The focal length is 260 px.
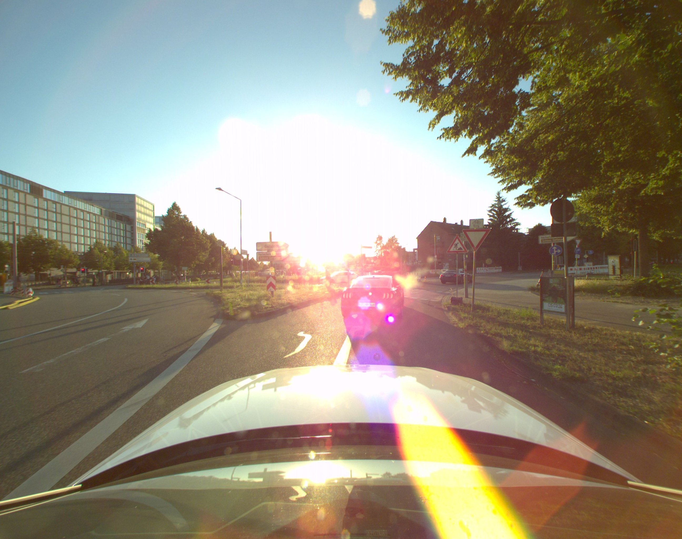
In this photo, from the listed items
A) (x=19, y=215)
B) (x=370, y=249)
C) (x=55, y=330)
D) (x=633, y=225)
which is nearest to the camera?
(x=55, y=330)

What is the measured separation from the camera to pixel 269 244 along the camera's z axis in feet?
42.6

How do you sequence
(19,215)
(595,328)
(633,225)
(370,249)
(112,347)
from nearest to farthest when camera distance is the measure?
(112,347) → (595,328) → (633,225) → (370,249) → (19,215)

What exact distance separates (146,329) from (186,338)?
2002mm

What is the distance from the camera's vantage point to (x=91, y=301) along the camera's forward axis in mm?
16102

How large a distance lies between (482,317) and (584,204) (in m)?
8.70

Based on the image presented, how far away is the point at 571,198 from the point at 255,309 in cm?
998

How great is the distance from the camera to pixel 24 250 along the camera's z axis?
5611 cm

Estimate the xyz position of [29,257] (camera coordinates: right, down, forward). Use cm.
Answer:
(-6953, -220, 5605)

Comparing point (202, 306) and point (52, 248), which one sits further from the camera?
point (52, 248)

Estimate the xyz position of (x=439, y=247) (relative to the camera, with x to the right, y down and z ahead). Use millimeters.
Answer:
(23017, -5041, 62560)

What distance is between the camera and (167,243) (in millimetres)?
44290

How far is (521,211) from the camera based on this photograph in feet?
22.3

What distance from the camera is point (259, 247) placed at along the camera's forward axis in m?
13.0

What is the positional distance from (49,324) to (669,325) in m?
15.3

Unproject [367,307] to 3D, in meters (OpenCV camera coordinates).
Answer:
(0.62, 1.11, 7.26)

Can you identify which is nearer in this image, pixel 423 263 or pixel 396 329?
pixel 396 329

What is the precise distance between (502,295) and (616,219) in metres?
5.98

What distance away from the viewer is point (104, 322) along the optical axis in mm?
8595

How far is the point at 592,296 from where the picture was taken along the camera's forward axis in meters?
11.9

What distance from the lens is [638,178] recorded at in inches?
208

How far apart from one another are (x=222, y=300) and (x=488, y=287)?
18.6 metres

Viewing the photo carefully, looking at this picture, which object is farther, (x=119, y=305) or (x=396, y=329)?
(x=119, y=305)
